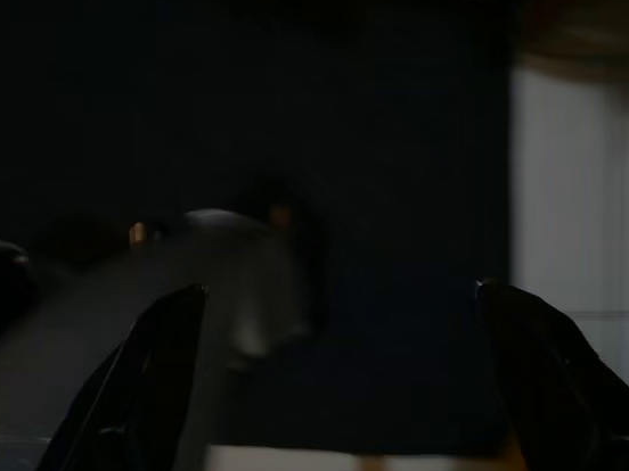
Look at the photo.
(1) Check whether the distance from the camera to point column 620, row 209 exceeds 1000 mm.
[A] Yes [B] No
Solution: B
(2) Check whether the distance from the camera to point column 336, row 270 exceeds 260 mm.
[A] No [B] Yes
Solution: B
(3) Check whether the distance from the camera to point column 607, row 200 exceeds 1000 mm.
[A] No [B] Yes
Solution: A
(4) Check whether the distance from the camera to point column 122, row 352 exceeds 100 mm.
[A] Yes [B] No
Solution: B
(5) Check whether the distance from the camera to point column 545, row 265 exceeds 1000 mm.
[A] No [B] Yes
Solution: A
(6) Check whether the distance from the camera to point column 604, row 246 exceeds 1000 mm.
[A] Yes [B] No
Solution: B
